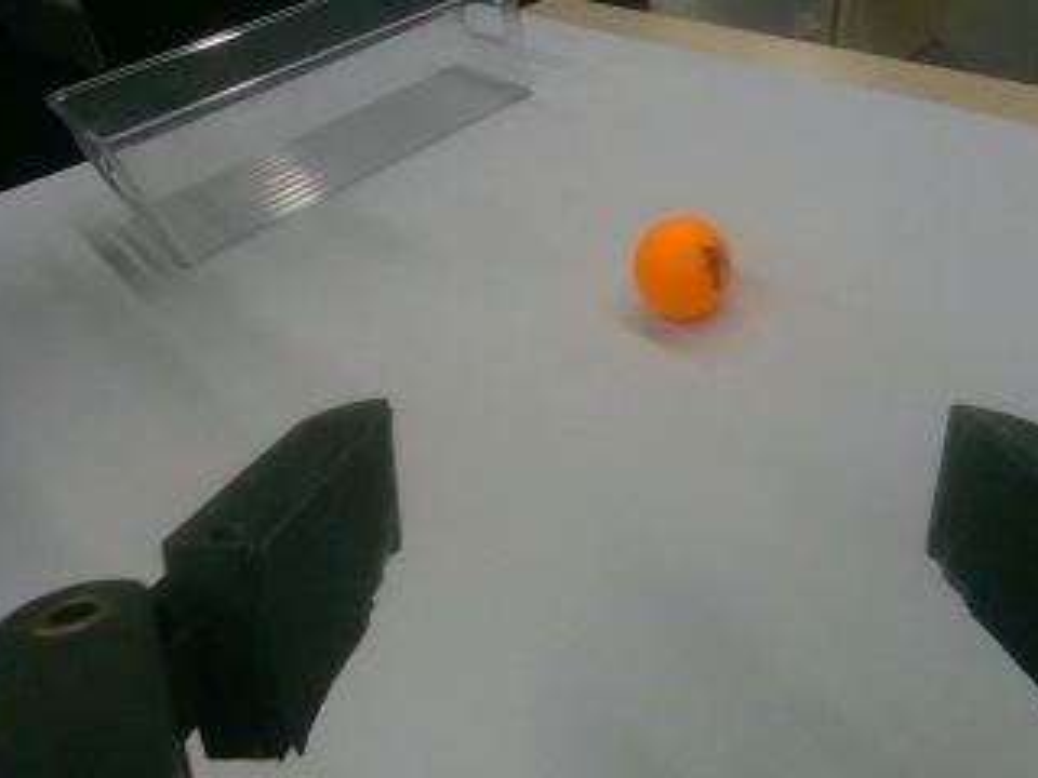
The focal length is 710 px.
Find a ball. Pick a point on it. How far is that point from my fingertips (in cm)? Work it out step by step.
Where the fingertips would meet: at (654, 430), depth ≈ 11.2 cm
Ball: at (686, 267), depth ≈ 27.3 cm
Forward = object depth - fingertip depth = 27.3 - 11.2 = 16.1 cm
Right of the fingertips ≈ 2.5 cm
Down from the fingertips ≈ -5.3 cm
Straight-line distance = sqrt(forward^2 + right^2 + down^2) = sqrt(16.1^2 + 2.5^2 + (-5.3)^2) = 17.1 cm
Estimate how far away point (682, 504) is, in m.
0.24
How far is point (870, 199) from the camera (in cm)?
34.7
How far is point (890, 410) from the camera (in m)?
0.25
